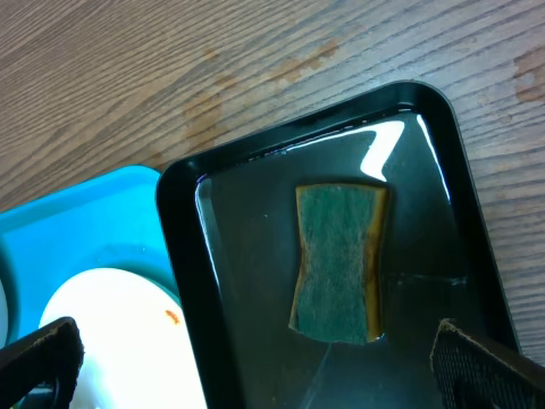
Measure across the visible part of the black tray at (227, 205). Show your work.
True size ≈ 19.3 cm
Edges: (184, 308), (483, 226)
Size in pixels = √((483 - 184)² + (308 - 226)²) = 310 px
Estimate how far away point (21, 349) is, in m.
0.073
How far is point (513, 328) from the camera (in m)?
0.191
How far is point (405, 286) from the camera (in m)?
0.228
